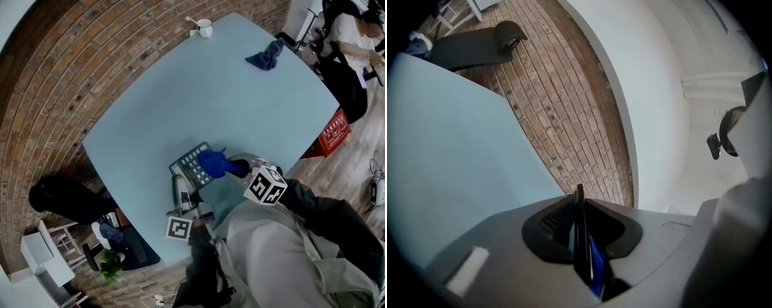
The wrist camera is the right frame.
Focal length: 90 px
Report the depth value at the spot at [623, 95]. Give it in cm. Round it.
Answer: Close to 50 centimetres.
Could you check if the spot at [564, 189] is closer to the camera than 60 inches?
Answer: yes
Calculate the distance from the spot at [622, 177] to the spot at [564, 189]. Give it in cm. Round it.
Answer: I get 62 centimetres.
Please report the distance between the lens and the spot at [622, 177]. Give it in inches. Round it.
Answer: Close to 36 inches.
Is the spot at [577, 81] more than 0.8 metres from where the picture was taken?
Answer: no
